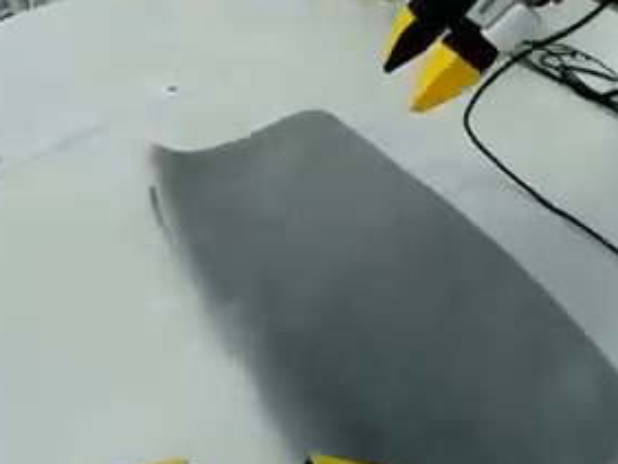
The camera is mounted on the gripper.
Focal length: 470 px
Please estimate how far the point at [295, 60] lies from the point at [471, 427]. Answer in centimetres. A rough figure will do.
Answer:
About 47 cm.
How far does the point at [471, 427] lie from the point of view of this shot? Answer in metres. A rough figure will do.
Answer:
The camera is 0.21 m from the point at [471, 427].
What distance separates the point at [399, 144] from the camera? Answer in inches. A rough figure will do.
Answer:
The depth is 17 in.
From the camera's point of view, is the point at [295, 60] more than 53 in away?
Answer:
No
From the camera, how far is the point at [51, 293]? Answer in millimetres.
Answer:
It's about 266 mm away.
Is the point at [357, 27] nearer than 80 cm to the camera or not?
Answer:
Yes
